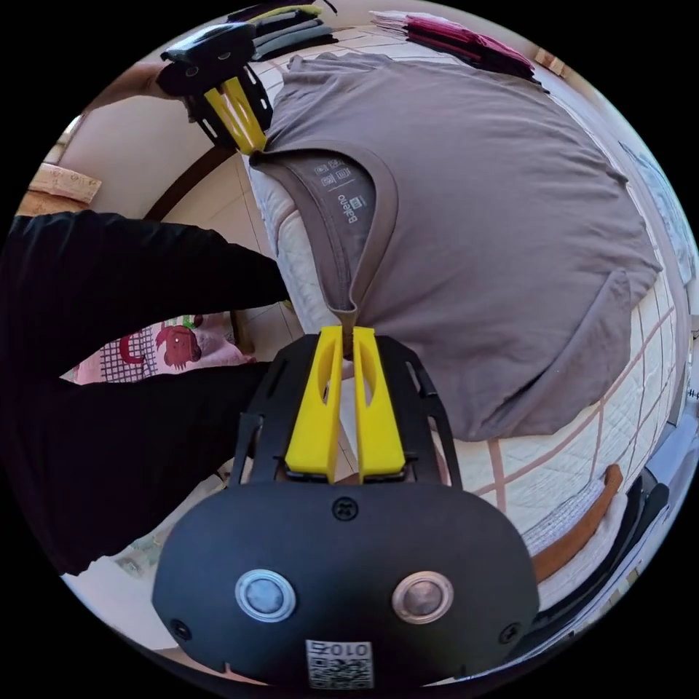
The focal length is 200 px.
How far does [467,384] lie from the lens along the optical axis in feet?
0.499

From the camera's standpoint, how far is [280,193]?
174mm

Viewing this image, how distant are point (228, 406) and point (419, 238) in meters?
0.350

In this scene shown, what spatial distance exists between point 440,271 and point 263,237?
0.970 metres

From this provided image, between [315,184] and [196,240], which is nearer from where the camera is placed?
[315,184]

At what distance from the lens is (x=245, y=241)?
33.25 inches

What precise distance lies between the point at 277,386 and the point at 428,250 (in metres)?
0.148

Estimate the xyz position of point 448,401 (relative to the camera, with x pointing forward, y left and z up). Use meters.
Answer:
(0.155, -0.083, -0.038)

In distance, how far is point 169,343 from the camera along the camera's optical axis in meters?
0.466

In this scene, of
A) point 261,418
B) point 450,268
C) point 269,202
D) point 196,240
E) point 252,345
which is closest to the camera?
point 261,418

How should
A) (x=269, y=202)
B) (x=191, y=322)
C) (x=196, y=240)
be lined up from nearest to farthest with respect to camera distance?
(x=269, y=202) < (x=196, y=240) < (x=191, y=322)

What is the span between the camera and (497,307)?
13.8 cm

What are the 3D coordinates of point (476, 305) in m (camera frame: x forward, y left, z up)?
(0.141, -0.102, 0.040)

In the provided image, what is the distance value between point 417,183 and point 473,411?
0.670 ft

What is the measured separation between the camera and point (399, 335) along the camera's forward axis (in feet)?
0.530

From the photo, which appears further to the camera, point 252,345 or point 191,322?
point 252,345

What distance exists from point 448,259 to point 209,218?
1.391 meters

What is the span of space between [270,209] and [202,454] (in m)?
0.342

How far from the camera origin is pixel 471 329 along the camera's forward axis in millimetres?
144

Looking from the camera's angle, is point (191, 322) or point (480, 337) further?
point (191, 322)

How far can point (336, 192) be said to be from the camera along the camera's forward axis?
15.0 centimetres

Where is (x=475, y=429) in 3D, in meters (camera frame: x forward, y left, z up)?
(0.149, -0.108, -0.064)

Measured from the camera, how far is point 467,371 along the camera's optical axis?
152mm
